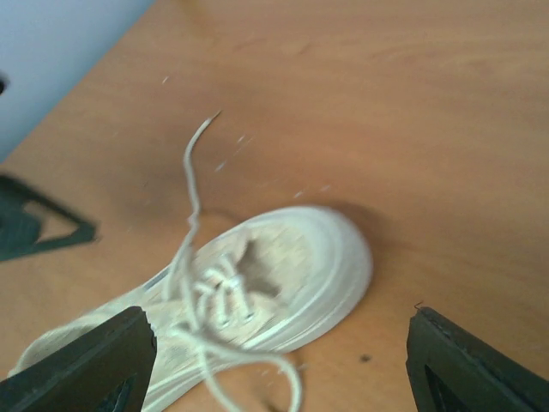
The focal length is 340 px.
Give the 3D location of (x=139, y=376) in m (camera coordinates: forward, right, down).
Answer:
(0.085, -0.035, 0.044)

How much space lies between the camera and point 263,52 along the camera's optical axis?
1.424 feet

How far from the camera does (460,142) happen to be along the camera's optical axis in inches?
10.62

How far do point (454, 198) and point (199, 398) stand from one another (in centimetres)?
24.1

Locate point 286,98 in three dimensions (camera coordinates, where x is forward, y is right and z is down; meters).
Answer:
(0.373, 0.013, -0.119)

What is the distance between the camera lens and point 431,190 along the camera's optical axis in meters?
0.259

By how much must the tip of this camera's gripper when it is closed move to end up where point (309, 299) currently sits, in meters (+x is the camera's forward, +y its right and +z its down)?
(0.112, 0.020, 0.024)

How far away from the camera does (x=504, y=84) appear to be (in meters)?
0.281

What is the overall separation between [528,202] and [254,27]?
0.405 m

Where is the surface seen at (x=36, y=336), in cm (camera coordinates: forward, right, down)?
(33.7, -24.2, 13.3)

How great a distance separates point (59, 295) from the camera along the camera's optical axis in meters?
0.354

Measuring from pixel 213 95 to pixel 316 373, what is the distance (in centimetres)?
34.1

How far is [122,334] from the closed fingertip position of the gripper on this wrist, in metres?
0.041

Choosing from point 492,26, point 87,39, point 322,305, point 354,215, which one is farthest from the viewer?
point 87,39

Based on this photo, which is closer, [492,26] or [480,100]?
[480,100]

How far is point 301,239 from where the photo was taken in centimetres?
22.5

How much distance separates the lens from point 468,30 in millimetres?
324

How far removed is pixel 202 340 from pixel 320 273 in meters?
0.082

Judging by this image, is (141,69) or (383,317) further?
(141,69)

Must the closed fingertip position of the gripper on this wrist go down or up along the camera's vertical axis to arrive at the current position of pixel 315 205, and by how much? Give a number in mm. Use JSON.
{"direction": "up", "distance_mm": 34}

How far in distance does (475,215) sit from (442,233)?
0.026m

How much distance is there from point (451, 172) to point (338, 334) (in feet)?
0.496

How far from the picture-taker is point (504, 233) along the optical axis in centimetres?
22.5

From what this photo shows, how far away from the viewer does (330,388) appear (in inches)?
8.62

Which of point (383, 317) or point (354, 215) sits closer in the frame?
point (383, 317)

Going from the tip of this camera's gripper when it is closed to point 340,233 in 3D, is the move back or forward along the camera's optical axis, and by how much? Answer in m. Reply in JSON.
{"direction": "forward", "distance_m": 0.123}

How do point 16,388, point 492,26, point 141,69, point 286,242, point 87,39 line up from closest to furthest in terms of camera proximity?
point 16,388 < point 286,242 < point 492,26 < point 141,69 < point 87,39
